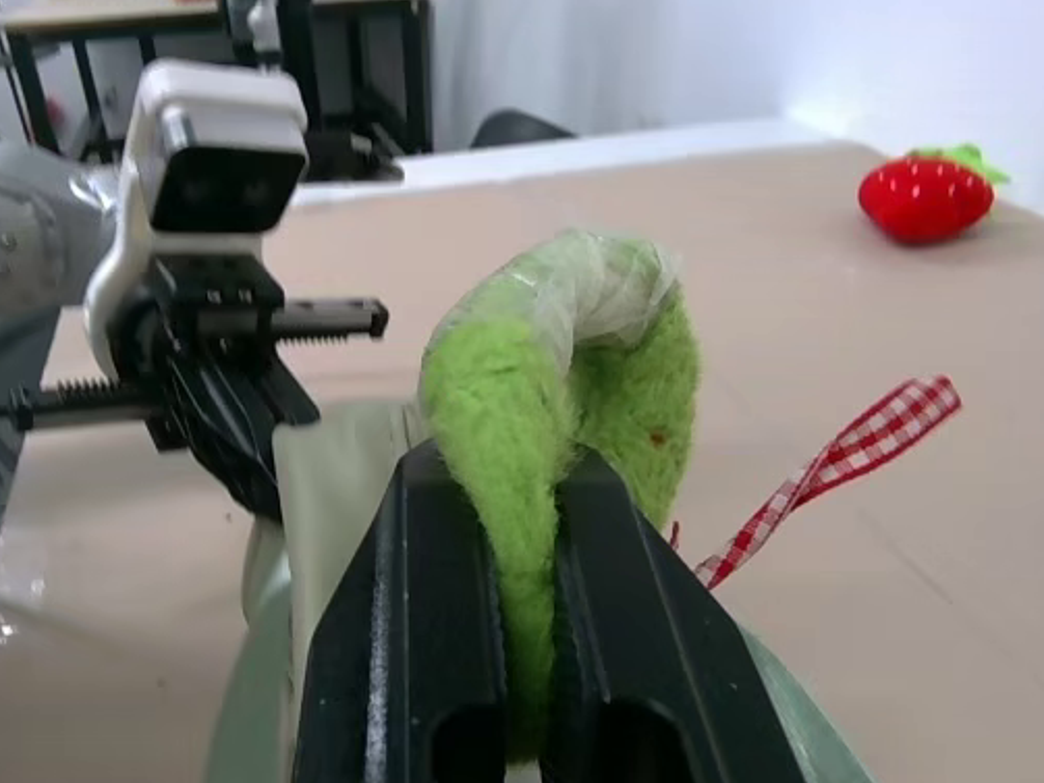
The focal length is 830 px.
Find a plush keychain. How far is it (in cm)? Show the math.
Location: (926, 196)
Edges: (913, 152), (955, 235)
Apparent size = sqrt((955 - 913)**2 + (235 - 152)**2) = 93 px
Actual size ~ 7.3 cm
Depth = focal length * actual size / apparent size = 830 * 7.3 / 93 = 65.2 cm
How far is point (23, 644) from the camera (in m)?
0.333
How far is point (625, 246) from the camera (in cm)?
10.7
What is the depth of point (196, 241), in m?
0.252
